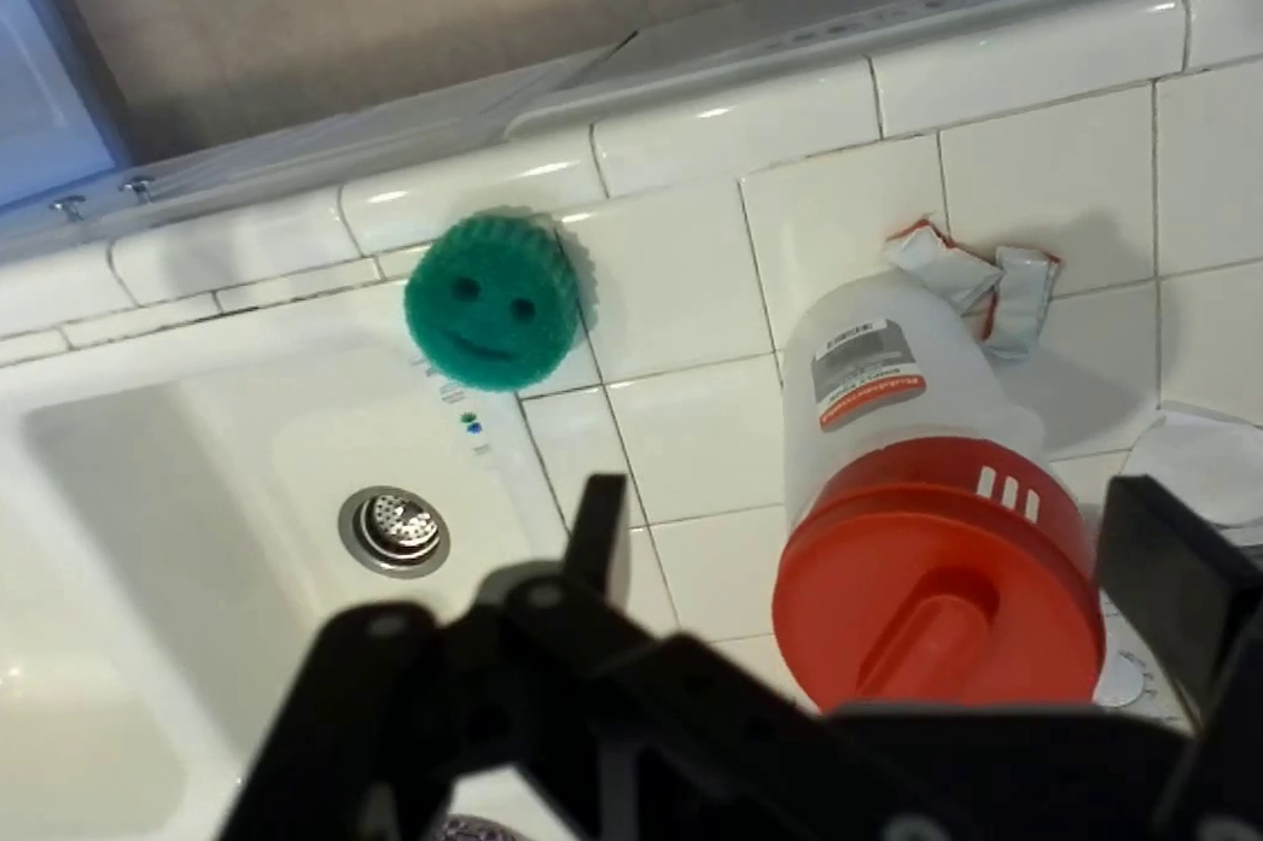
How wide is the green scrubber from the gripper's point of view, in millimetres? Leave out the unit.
101
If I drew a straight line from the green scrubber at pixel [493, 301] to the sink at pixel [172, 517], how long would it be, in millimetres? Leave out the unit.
483
